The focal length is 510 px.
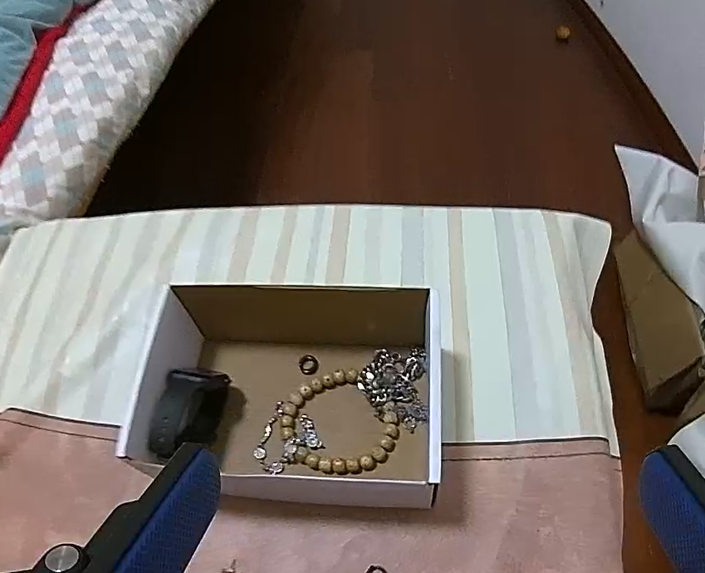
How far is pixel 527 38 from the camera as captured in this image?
145.5 centimetres

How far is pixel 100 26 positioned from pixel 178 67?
86.5 centimetres

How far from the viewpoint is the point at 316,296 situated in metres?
0.320

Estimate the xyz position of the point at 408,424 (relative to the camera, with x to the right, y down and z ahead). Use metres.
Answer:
(0.035, 0.091, 0.326)

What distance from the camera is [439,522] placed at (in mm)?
289

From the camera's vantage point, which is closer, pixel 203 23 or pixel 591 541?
pixel 591 541

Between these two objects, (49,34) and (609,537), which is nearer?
(609,537)

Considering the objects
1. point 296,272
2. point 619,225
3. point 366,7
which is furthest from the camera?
point 366,7

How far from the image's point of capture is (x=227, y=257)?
0.428 metres

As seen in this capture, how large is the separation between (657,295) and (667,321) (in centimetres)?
5.0

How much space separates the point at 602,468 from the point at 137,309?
1.233 ft

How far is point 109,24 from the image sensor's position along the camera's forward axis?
2.335 feet

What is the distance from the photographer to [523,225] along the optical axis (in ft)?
1.374

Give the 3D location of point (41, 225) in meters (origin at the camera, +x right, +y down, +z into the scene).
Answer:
(-0.347, -0.068, 0.490)

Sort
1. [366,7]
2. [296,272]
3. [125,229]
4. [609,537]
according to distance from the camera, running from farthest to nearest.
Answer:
[366,7], [125,229], [296,272], [609,537]

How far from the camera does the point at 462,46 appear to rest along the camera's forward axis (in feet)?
4.697

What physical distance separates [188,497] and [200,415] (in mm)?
230

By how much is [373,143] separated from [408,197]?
202mm

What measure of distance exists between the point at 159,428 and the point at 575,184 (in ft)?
3.373

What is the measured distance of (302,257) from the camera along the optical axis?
1.377 ft

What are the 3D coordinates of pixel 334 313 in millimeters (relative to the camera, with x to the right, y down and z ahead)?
(-12, 18, 336)

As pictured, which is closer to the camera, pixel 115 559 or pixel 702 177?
pixel 115 559

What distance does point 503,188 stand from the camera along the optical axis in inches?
41.78
